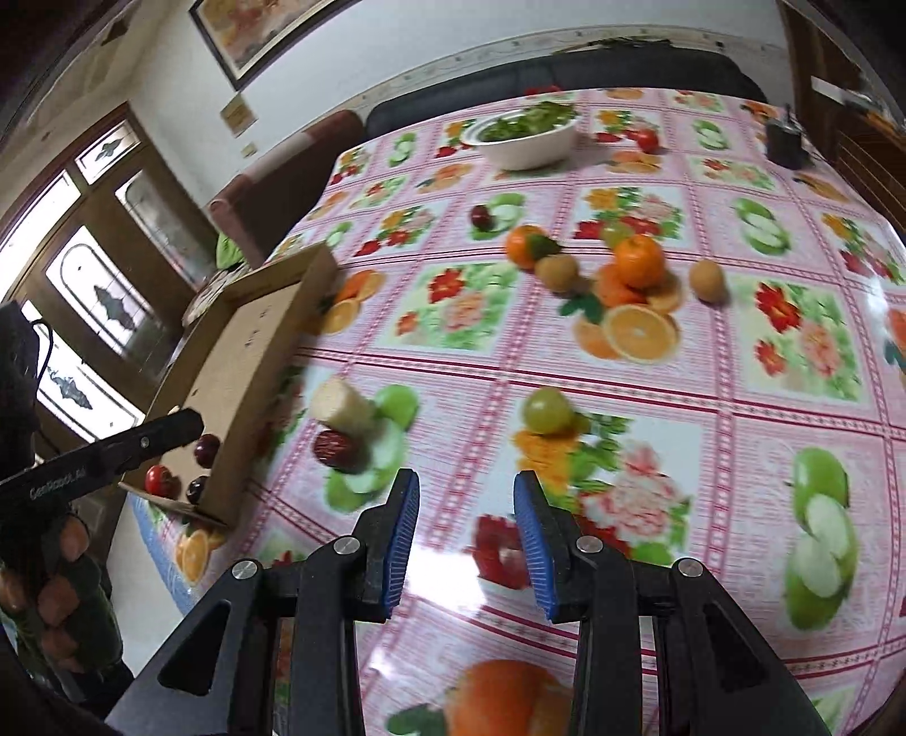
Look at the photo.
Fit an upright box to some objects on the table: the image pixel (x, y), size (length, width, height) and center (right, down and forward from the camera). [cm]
green grape: [547, 410]; [2.3, 1.8, 1.7]; [4.6, 2.2, 16.1] cm

